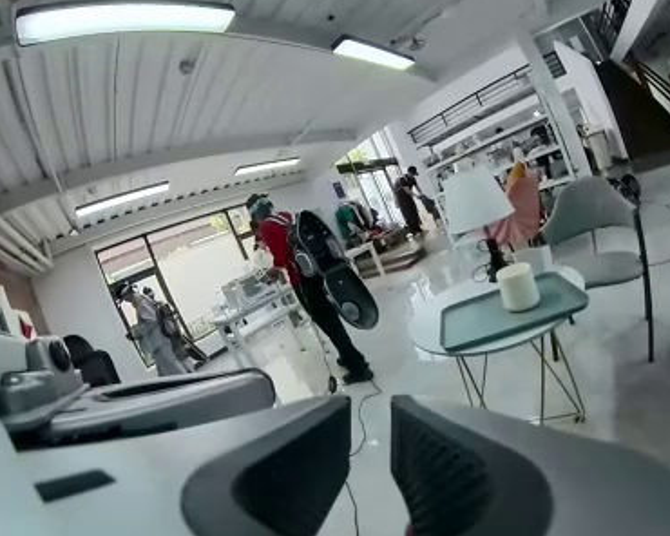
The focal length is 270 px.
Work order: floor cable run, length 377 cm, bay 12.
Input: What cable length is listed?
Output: The listed cable length is 377 cm.
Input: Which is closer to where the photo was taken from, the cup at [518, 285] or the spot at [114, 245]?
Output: The cup at [518, 285], it seems.
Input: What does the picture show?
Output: A tilted view from a gripper of a bright white room with several people standing and working, large windows, ceiling lights, and a small round table with a lamp beside a chair.
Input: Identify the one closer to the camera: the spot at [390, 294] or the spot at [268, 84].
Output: It's the spot at [268, 84].
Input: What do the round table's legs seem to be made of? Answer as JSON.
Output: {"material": "metal"}
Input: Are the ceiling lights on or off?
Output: The ceiling lights are on.
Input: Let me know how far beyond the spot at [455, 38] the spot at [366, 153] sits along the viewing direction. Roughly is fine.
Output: 2.1 m.
